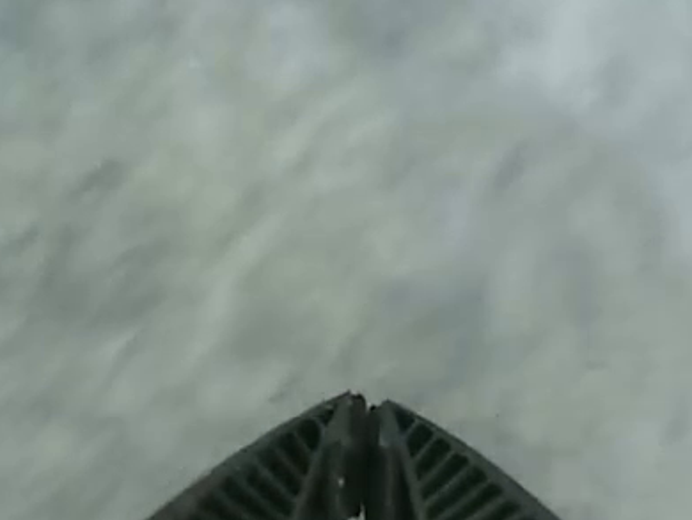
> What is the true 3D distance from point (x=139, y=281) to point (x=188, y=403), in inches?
About 0.8 in.
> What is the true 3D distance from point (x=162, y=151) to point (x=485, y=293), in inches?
About 2.6 in.
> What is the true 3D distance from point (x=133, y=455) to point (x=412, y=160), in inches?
About 2.9 in.
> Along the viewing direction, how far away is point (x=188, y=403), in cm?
About 13.3 cm.
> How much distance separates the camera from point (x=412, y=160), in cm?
About 15.5 cm.
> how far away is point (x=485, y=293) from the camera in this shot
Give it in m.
About 0.159 m.
